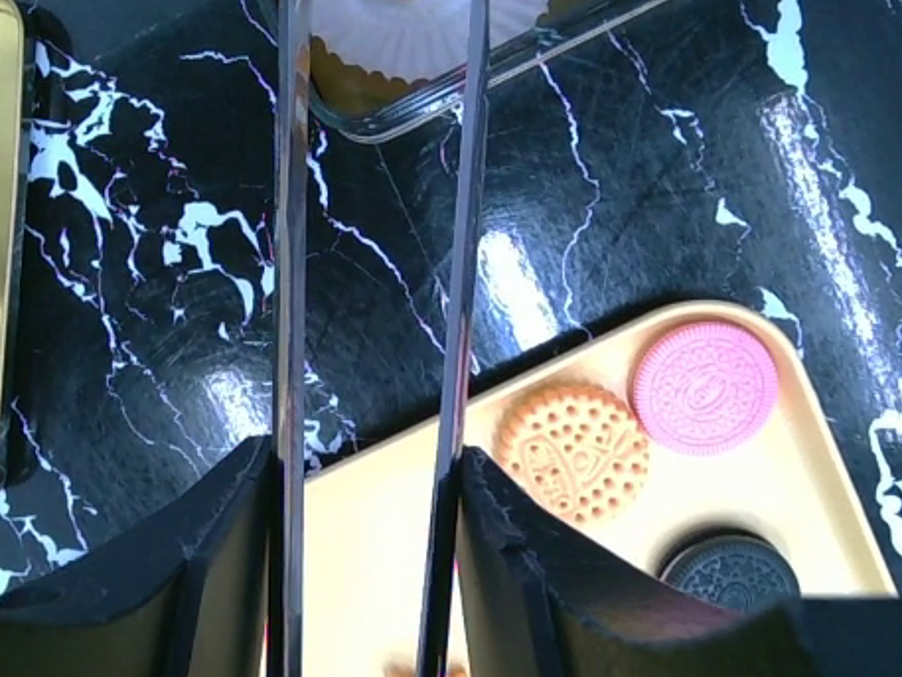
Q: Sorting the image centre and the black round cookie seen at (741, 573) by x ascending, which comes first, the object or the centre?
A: the centre
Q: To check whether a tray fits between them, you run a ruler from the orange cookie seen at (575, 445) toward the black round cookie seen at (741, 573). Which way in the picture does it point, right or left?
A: right
